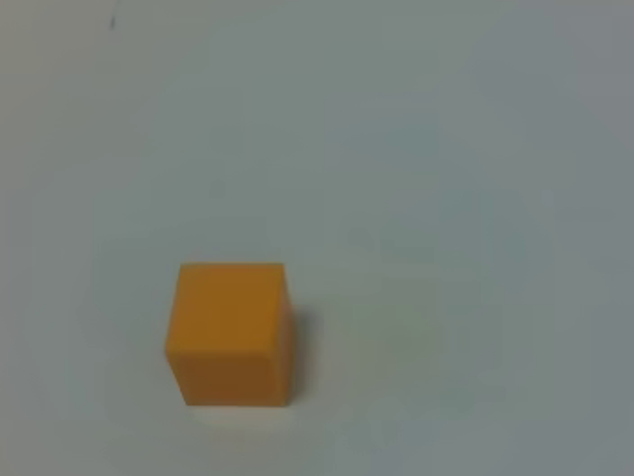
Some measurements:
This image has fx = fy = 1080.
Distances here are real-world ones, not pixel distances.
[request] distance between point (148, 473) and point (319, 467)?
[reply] 64 millimeters.
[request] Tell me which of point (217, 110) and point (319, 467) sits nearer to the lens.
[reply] Point (319, 467).
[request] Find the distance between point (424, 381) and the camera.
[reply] 412 millimeters.
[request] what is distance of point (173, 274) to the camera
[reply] 460 millimeters.
